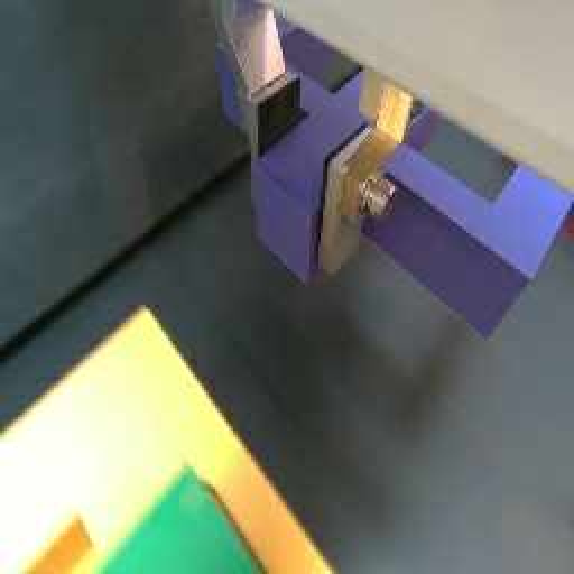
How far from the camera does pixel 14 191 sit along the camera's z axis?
18.8 centimetres

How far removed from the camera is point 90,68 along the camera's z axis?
0.206m

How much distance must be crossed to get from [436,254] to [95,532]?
0.455 ft

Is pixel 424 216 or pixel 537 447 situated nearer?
pixel 424 216

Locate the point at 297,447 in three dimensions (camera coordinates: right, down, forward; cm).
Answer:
(0.8, 5.8, 17.3)

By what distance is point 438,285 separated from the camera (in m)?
0.143

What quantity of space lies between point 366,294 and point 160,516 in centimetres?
15.9

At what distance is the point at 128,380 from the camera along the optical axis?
12.9cm

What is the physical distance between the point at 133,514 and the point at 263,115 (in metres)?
0.113

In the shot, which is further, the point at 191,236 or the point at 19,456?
the point at 191,236

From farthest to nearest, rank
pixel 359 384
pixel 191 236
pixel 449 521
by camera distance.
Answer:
1. pixel 191 236
2. pixel 359 384
3. pixel 449 521

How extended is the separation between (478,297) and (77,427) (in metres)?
0.150

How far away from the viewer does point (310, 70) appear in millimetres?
213

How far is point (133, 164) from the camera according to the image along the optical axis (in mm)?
220

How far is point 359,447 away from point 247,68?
137 mm

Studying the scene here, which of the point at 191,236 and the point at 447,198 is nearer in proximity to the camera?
the point at 447,198

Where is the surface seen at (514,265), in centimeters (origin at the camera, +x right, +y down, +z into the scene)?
(7.9, -0.6, 11.8)

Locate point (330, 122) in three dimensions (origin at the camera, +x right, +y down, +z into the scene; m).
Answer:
(0.022, -0.055, 0.154)

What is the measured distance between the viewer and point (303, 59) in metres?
0.204

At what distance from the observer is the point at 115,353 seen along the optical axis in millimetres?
134

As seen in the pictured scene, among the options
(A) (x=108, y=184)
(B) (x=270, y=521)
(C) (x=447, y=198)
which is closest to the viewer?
(B) (x=270, y=521)

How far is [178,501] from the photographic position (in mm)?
85

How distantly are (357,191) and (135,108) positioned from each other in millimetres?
169
